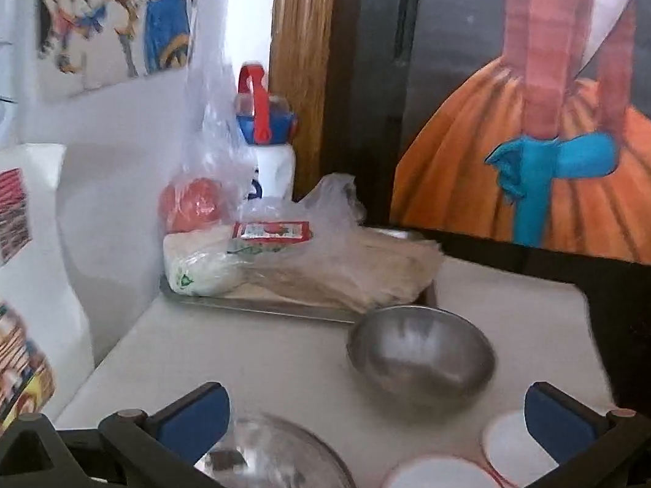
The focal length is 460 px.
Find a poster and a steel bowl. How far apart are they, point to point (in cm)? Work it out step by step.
Poster: pixel (556, 99), depth ≈ 75.3 cm
Steel bowl: pixel (421, 356), depth ≈ 41.2 cm
Offset in the image plane ≈ 49.2 cm
Depth offset = 75.3 - 41.2 = 34.1 cm
Total distance = sqrt(offset in the image plane^2 + depth offset^2) = sqrt(49.2^2 + 34.1^2) = 59.9 cm
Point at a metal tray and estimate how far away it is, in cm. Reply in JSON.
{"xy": [275, 307], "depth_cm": 47.8}
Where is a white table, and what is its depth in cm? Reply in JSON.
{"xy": [261, 362], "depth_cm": 41.9}
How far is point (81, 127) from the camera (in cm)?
31.5
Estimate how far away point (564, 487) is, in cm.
6.4
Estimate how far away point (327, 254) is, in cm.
47.6
